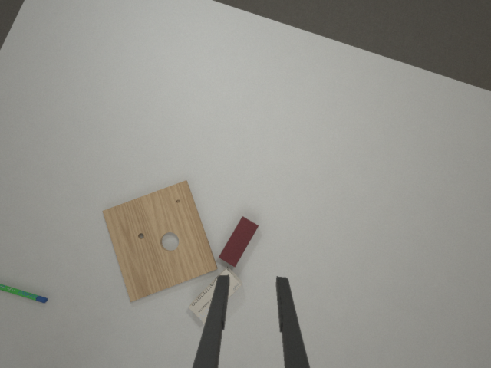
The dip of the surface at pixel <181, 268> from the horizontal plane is 0 degrees.
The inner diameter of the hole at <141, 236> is 1.0 centimeters.
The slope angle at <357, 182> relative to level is 0 degrees.
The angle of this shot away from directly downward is 6 degrees.
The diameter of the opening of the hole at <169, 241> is 3.2 centimeters.
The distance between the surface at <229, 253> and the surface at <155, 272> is 13.0 centimeters.
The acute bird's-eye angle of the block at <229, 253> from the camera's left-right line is 60 degrees.
